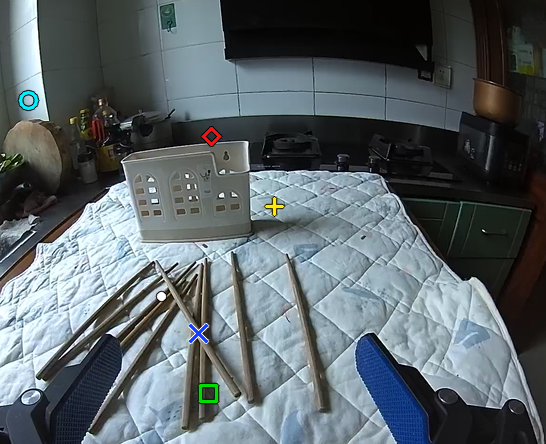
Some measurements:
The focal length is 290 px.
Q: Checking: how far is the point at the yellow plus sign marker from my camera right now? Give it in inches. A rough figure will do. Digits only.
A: 22
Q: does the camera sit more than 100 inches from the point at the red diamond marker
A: No.
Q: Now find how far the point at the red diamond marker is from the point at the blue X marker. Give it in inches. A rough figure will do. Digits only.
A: 43
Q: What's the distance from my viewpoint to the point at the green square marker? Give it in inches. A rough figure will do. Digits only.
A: 8
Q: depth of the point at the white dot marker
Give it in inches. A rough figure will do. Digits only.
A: 13
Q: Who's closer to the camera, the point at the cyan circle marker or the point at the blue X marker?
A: point at the blue X marker
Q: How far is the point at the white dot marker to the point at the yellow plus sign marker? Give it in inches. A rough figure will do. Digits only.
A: 12
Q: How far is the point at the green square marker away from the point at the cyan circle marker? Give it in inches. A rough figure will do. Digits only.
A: 47
